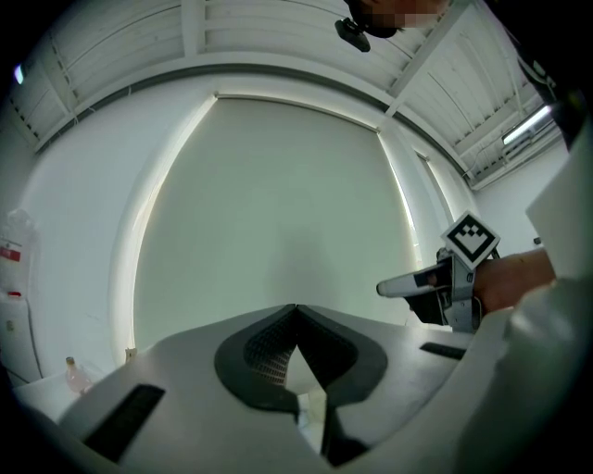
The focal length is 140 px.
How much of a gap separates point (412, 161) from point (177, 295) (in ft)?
5.748

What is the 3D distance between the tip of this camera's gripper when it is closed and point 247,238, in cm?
49.3

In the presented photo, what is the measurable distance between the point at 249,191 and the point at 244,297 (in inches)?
18.23

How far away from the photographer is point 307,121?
0.916m

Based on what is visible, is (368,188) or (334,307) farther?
(368,188)

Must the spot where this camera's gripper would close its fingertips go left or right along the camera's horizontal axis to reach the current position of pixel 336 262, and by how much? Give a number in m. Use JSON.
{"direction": "right", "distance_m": 0.177}

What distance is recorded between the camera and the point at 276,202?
2.090 feet

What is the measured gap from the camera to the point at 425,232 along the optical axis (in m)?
0.841

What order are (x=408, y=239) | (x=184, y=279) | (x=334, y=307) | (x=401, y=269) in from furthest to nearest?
1. (x=408, y=239)
2. (x=401, y=269)
3. (x=334, y=307)
4. (x=184, y=279)

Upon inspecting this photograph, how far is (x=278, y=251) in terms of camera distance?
0.573 meters

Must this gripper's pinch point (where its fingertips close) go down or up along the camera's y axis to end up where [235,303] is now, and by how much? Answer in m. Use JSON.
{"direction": "down", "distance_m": 0.195}

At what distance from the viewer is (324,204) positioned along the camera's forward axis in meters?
0.708

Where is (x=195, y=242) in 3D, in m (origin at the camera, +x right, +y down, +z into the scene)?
(-0.404, 0.021, 0.490)

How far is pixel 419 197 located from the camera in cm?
88.6

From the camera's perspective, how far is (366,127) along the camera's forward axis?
115.6 centimetres

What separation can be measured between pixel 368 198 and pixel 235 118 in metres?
1.044

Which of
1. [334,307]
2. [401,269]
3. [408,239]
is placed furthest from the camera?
[408,239]

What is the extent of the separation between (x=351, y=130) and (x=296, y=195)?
1018 mm

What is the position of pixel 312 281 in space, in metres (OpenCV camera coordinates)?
(0.067, 0.191, 0.574)

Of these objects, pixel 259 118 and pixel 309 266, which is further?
pixel 259 118

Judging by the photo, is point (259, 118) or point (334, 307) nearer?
point (334, 307)

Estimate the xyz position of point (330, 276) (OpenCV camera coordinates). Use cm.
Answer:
(14.9, 17.7, 60.3)

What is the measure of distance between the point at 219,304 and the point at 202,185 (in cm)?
52.6

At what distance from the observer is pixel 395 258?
0.748 m

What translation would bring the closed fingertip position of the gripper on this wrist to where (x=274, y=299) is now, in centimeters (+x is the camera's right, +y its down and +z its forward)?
(-9.4, 19.0, 40.3)

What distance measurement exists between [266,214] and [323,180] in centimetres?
39.7

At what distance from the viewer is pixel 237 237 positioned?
1.781 ft
